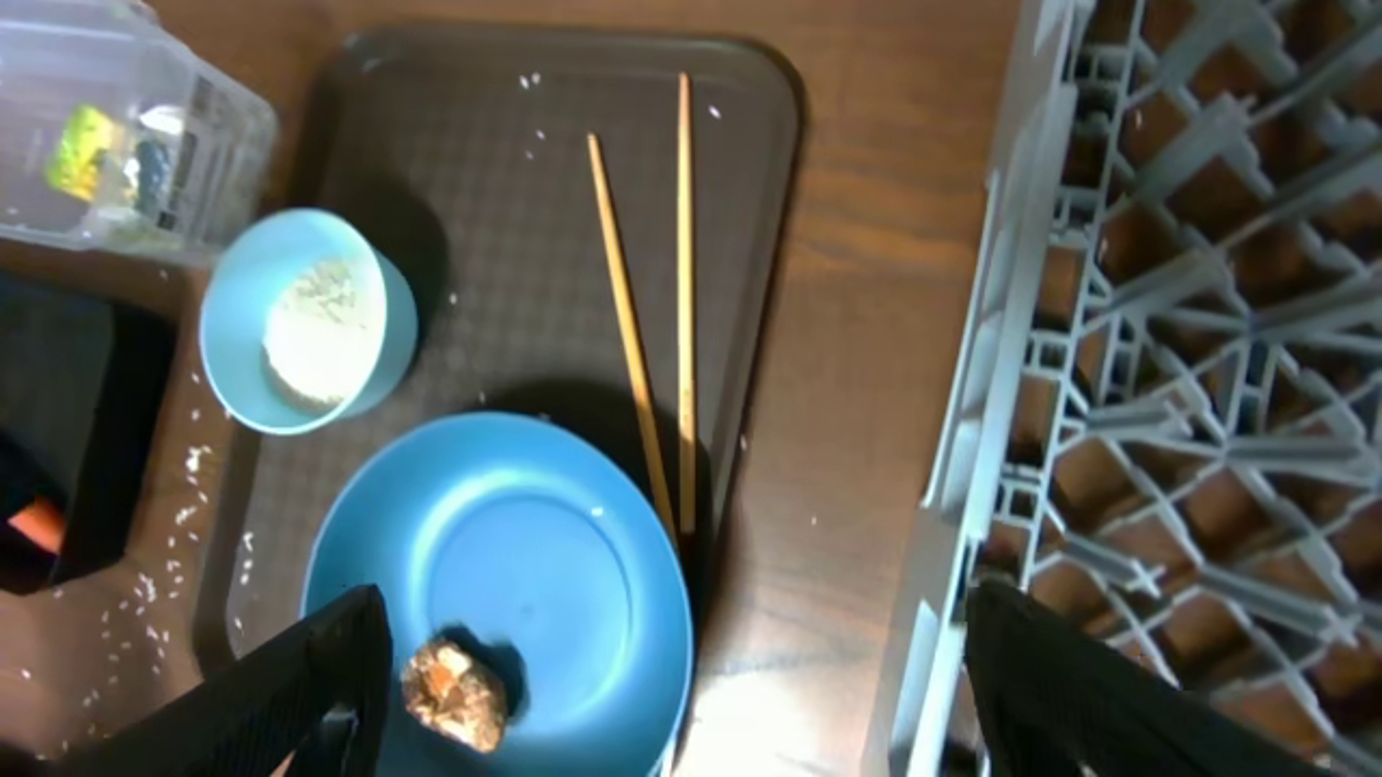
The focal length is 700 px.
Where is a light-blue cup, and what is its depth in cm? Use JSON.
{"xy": [299, 238], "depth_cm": 39.3}
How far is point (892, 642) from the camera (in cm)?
32.8
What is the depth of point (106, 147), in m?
0.440
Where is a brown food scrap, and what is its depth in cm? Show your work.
Position in the image: (454, 689)
Edge pixels: (434, 729), (481, 664)
Apparent size = √((481 - 434)² + (729 - 664)²) = 80 px
Physical size ≈ 3.9 cm
Depth = focal length · physical size / apparent size = 700 · 3.9 / 80 = 34.1 cm
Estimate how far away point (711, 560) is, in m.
0.349
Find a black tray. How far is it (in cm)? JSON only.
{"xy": [458, 108], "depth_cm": 40.8}
